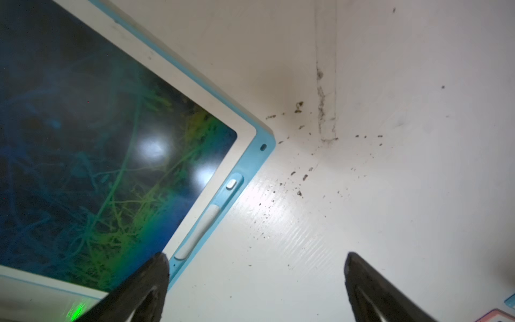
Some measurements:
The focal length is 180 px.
[INFO] the tablet at (133, 154) L-R distance from jaws: 75 mm to the left
[INFO] Fingers up or down in cam image for the tablet at (133, 154): up
